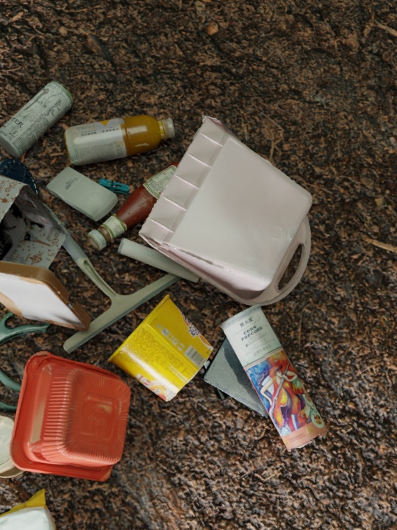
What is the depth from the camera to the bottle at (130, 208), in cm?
112.3
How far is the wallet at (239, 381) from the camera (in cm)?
106.2
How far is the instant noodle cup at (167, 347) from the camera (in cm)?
102.0
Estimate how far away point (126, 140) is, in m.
1.137
